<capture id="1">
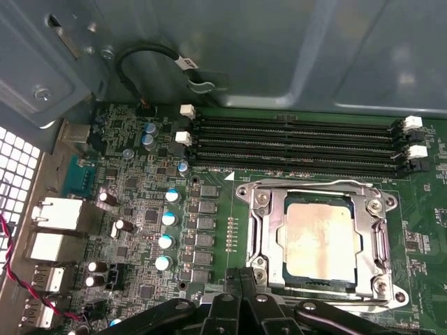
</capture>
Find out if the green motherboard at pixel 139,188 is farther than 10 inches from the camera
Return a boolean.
False
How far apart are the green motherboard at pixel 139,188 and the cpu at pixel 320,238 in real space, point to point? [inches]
4.7 inches
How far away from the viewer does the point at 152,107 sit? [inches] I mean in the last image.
8.1 inches
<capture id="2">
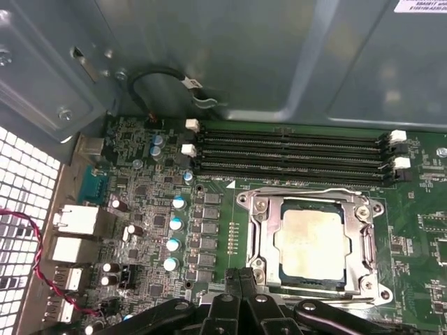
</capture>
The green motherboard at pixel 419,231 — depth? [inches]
7.4 inches
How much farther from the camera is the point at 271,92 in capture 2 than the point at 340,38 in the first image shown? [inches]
1.9 inches
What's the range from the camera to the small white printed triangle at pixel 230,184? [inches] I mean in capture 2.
8.0 inches
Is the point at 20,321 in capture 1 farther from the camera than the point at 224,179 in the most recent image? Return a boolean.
False
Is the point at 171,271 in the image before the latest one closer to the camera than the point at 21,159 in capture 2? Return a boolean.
False
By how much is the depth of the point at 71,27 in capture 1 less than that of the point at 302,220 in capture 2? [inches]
2.1 inches
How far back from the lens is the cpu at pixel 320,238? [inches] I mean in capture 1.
6.4 inches
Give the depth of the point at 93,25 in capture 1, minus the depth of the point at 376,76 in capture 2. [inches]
-0.8 inches
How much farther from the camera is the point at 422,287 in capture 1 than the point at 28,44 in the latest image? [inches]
1.8 inches
